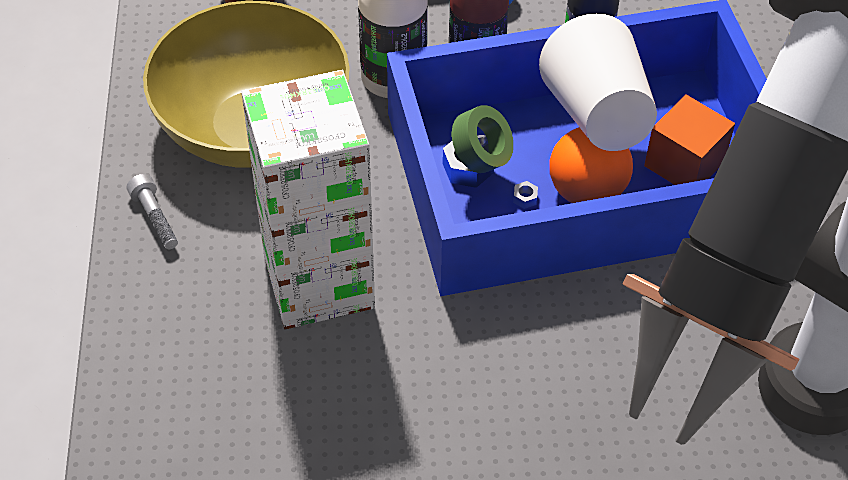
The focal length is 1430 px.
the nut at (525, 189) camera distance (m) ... 1.19
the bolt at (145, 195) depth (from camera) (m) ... 1.17
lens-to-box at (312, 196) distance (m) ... 1.00
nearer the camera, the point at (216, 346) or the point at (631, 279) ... point at (631, 279)
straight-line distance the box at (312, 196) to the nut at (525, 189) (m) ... 0.26
